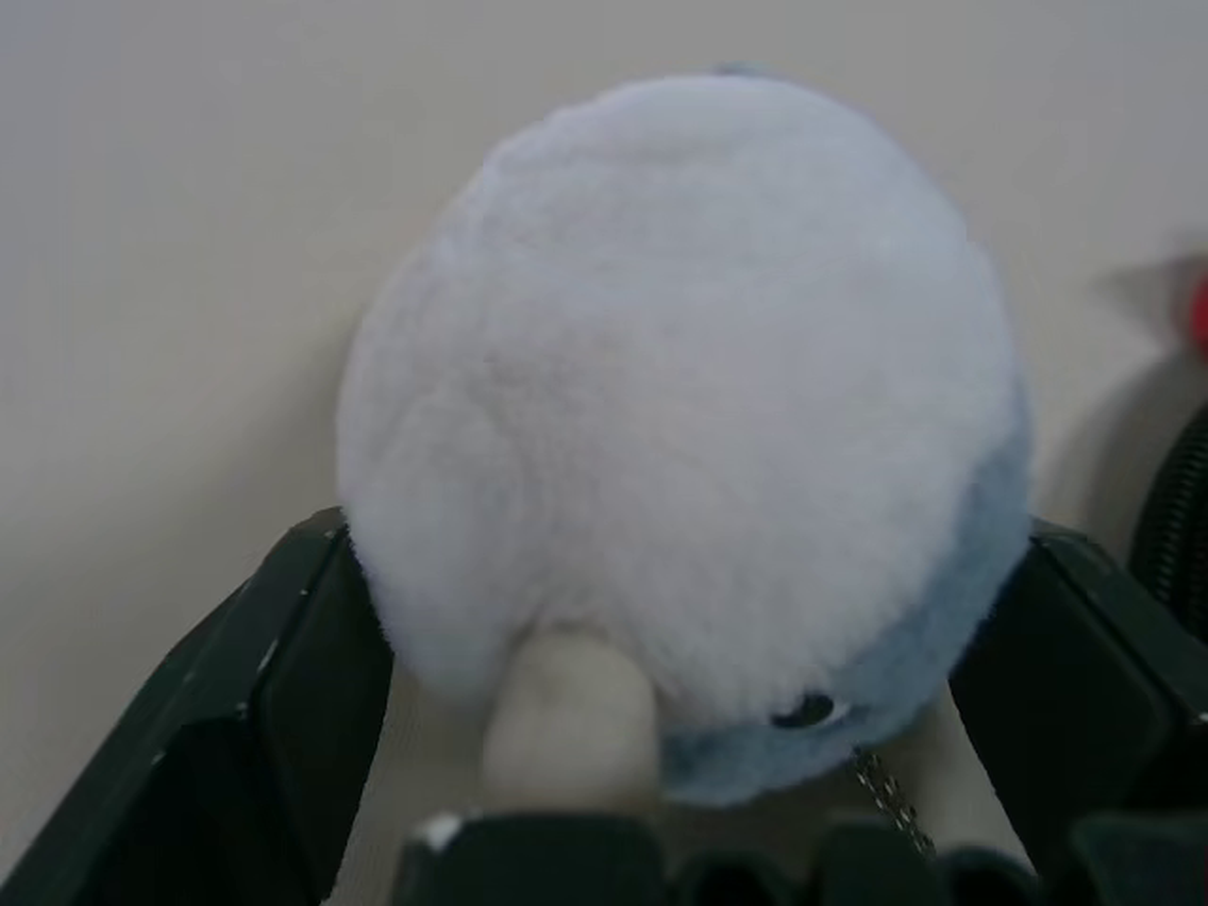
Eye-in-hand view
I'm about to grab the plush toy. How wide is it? Around 2.7 inches, I'd say.
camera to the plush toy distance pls 2.5 inches from the camera.
